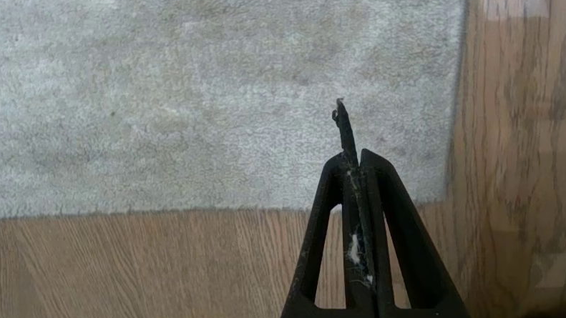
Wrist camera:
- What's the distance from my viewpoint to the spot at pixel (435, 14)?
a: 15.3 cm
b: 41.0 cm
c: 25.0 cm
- b
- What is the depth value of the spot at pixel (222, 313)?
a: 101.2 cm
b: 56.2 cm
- b
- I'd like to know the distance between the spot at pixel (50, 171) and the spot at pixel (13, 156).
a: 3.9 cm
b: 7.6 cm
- a
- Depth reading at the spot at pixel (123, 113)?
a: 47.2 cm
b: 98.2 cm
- a
